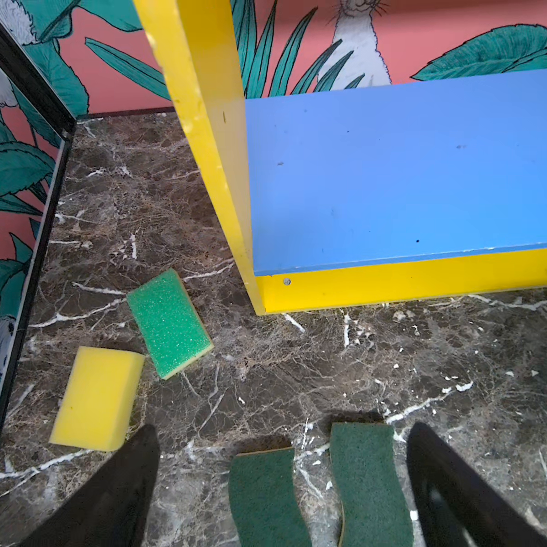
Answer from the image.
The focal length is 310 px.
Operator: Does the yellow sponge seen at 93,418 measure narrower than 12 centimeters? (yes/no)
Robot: Yes
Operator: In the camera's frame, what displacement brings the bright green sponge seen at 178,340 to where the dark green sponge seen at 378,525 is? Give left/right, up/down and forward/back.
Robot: Right: 22.3 centimeters, down: 15.1 centimeters and back: 7.9 centimeters
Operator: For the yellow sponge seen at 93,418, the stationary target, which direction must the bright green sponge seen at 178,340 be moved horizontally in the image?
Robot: Left
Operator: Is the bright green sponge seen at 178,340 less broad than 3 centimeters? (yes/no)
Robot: No
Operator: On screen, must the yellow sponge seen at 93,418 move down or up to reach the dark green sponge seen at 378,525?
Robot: Down
